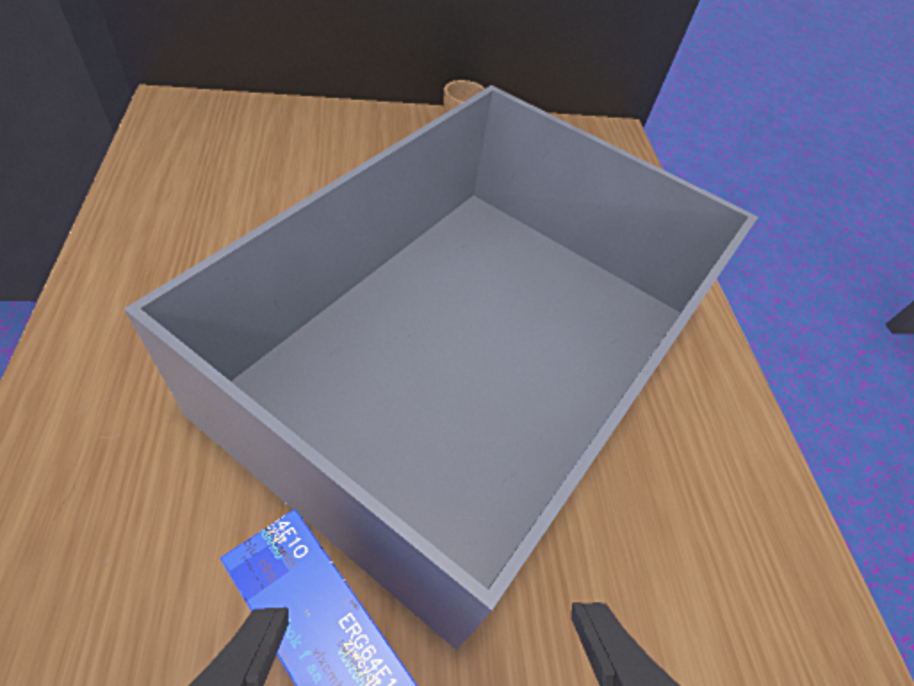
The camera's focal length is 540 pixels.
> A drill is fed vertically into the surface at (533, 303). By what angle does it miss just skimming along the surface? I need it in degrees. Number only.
90
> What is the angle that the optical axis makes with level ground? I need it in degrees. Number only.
50
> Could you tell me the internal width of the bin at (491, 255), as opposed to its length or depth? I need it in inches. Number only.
9.3
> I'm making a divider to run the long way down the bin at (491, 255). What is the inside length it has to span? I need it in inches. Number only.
13.8
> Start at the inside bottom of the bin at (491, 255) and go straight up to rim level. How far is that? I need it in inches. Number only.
4.3
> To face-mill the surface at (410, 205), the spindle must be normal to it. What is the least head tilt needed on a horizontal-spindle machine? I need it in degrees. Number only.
0
